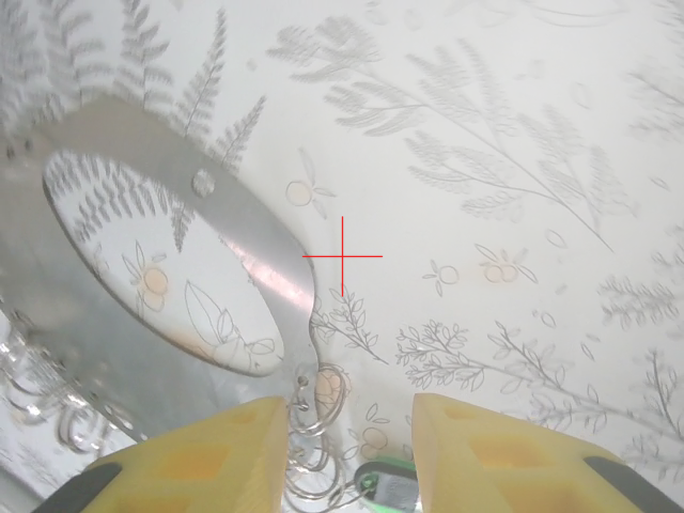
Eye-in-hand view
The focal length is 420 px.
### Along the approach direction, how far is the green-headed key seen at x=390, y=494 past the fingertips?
Still 1.0 inches.

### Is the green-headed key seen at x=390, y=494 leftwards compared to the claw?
no

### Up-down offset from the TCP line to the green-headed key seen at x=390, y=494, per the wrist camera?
It's 2.5 inches down.

